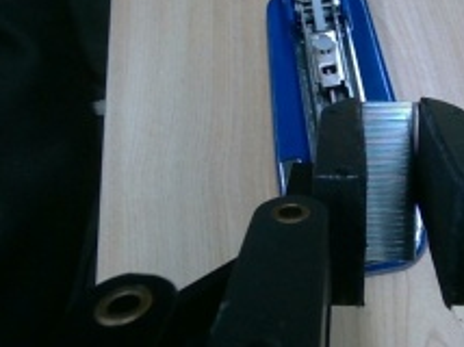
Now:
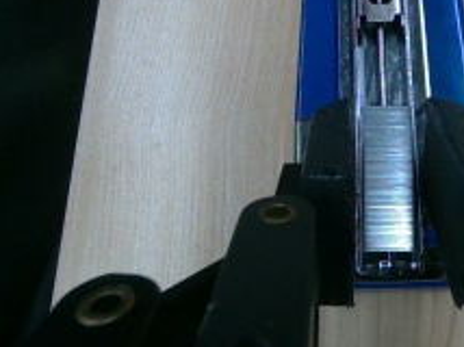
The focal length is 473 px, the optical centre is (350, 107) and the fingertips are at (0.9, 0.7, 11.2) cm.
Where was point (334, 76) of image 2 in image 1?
[303, 127]
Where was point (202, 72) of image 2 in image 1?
[198, 136]
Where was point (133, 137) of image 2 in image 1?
[148, 192]
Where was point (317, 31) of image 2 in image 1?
[285, 95]
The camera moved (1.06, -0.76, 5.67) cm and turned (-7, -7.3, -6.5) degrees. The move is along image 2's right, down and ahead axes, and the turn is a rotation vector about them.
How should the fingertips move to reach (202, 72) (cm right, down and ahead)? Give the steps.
Same point in image 1: (198, 136)
Lens distortion: small
Corrected for the turn = (198, 136) rotated by (7, 7.3, 6.5) degrees = (263, 65)
Disparity in x = 263 - 202 = 61 px
Pixels from centre = 263 - 350 = -87 px
Depth = (focal length × move right - pixels from centre × move ahead) / disparity = (473 × 1.06 - (-87) × 5.67) / 61 = (501.38 - (-493.29)) / 61 = 994.67 / 61 = 16.3 cm
Right of the camera = (x - centre x) × depth / focal length = (202 - 350) × 16.3 / 473 = -5.1 cm
Down from the camera = (y - centre y) × depth / focal length = (72 - 107) × 16.3 / 473 = -1.2 cm
Offset = (right, down, depth) - fingertips = (-5.1, -1.2, 16.3) - (0.9, 0.7, 11.2) = (-6.0, -1.9, 5.1) cm
Between the fingers? no
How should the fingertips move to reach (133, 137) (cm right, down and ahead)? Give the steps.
Same point in image 1: (148, 192)
Lens distortion: small
Corrected for the turn = (148, 192) rotated by (7, 7.3, 6.5) degrees = (213, 112)
Disparity in x = 213 - 133 = 80 px
Pixels from centre = 213 - 350 = -137 px
Depth = (focal length × move right - pixels from centre × move ahead) / disparity = (473 × 1.06 - (-137) × 5.67) / 80 = (501.38 - (-776.79)) / 80 = 1278.17 / 80 = 16.0 cm
Right of the camera = (x - centre x) × depth / focal length = (133 - 350) × 16.0 / 473 = -7.3 cm
Down from the camera = (y - centre y) × depth / focal length = (137 - 107) × 16.0 / 473 = 1.0 cm
Offset = (right, down, depth) - fingertips = (-7.3, 1.0, 16.0) - (0.9, 0.7, 11.2) = (-8.2, 0.3, 4.8) cm
Between the fingers? no
